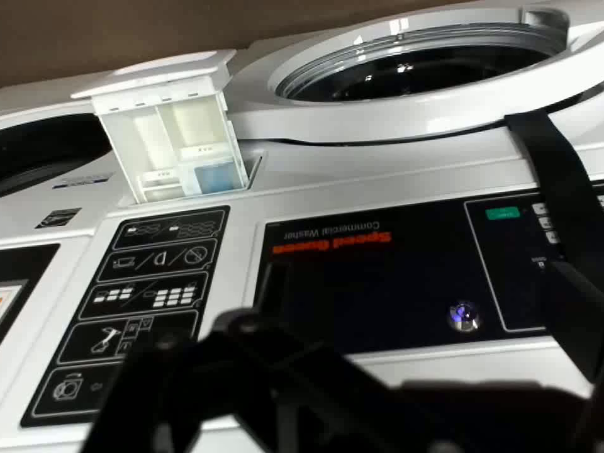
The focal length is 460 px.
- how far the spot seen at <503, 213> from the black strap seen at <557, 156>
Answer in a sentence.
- The spot seen at <503, 213> and the black strap seen at <557, 156> are 79 mm apart.
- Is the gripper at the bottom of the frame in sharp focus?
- No, the dark gripper in the foreground is blurry.
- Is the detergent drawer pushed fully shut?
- No, the drawer is pulled open.
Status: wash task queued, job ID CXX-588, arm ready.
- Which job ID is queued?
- Job ID CXX-588
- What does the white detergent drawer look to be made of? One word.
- Plastic
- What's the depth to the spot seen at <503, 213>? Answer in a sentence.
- The estimated depth of the spot seen at <503, 213> from the camera is 339 mm.
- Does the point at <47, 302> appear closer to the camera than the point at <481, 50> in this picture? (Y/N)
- Y
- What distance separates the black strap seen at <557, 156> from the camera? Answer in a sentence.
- The depth of the black strap seen at <557, 156> is 366 mm.
